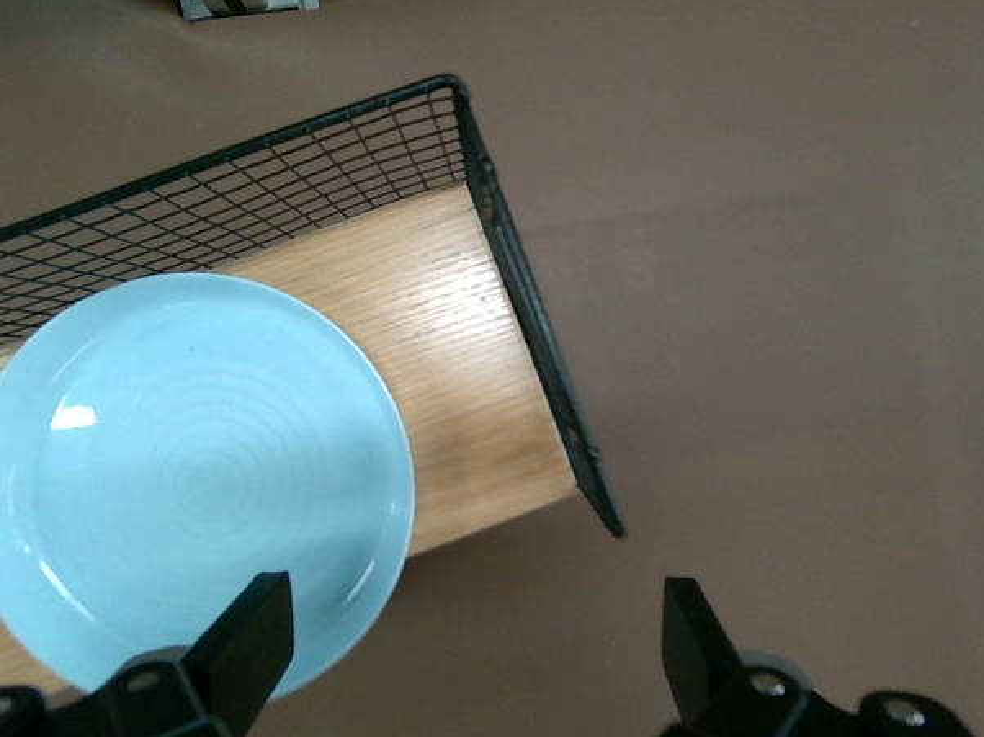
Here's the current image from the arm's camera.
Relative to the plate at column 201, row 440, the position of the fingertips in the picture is lower.
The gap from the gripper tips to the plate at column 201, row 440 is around 0.15m.
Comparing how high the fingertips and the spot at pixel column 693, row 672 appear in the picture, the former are higher.
